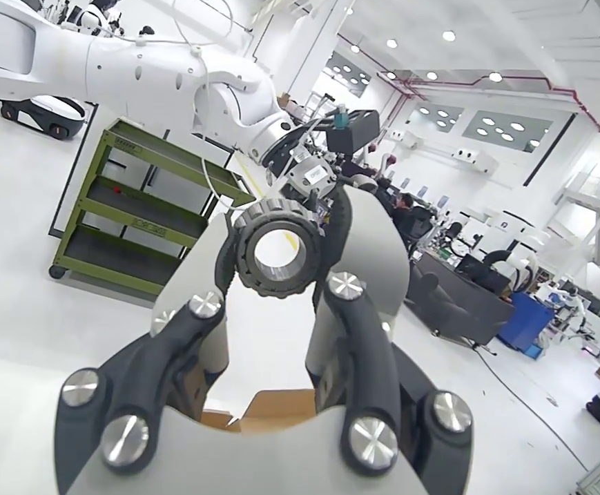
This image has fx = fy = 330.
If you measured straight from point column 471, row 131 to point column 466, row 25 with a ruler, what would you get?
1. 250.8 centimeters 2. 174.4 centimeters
1. 250.8 centimeters
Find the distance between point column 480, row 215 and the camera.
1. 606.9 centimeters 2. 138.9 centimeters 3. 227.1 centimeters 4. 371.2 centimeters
4. 371.2 centimeters
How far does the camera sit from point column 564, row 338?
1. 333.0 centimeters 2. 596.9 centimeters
2. 596.9 centimeters
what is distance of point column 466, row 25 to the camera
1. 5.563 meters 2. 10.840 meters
1. 5.563 meters
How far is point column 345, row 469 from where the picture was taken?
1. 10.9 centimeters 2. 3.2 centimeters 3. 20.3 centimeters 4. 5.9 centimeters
4. 5.9 centimeters
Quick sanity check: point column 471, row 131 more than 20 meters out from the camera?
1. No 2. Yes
1. No
